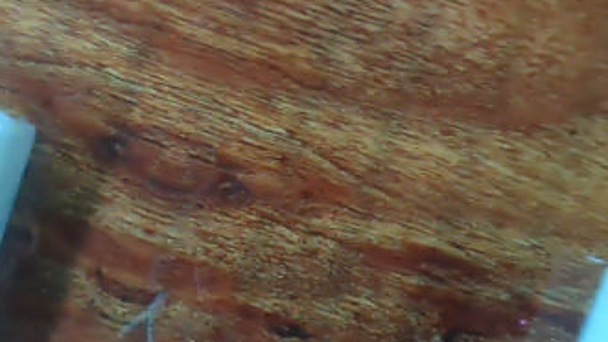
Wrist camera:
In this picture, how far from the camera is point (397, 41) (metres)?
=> 0.386m
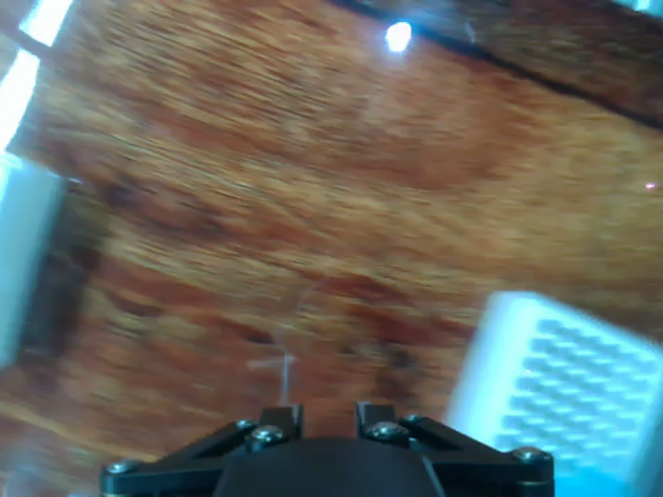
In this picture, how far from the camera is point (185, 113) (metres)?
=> 0.378m
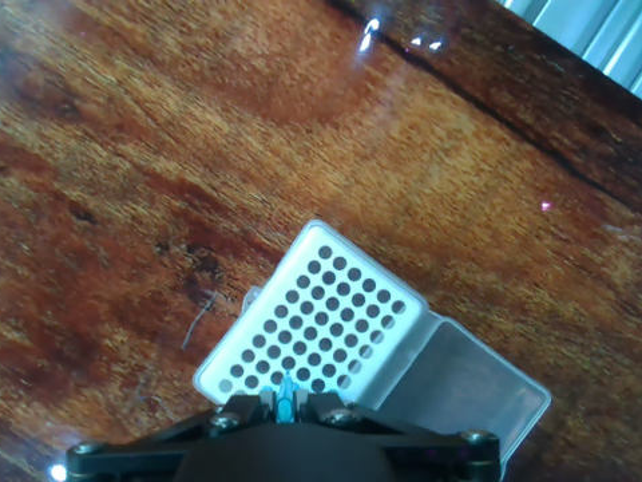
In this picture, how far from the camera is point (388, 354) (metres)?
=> 0.345m
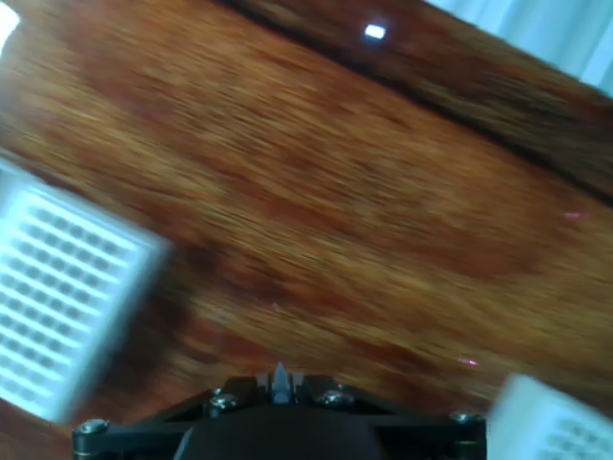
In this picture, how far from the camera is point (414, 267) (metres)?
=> 0.396m
